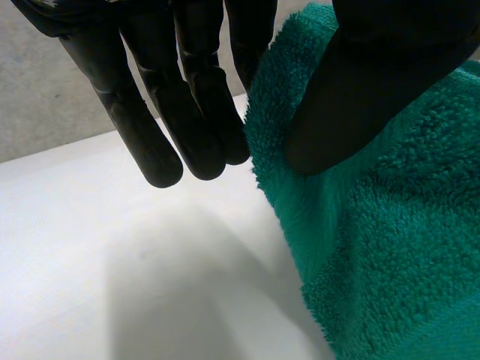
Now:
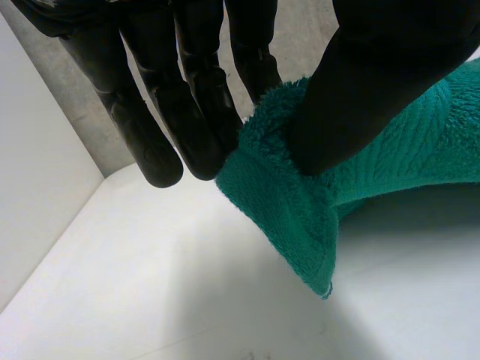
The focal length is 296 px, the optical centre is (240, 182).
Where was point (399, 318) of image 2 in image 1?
out of view
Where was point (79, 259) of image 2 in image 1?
out of view
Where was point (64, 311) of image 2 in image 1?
out of view
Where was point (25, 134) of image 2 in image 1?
out of view
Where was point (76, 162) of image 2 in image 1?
out of view
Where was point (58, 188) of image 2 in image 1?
out of view
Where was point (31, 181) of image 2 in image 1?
out of view
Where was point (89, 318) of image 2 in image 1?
out of view
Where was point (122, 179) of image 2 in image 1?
out of view
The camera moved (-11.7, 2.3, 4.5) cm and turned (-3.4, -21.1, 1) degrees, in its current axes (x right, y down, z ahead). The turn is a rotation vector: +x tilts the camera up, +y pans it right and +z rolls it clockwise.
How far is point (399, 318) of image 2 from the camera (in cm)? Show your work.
In image 1: out of view, so can't triangulate
Depth ≈ 14.6 cm
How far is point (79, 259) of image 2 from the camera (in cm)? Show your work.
In image 1: out of view, so can't triangulate
Depth ≈ 34.8 cm
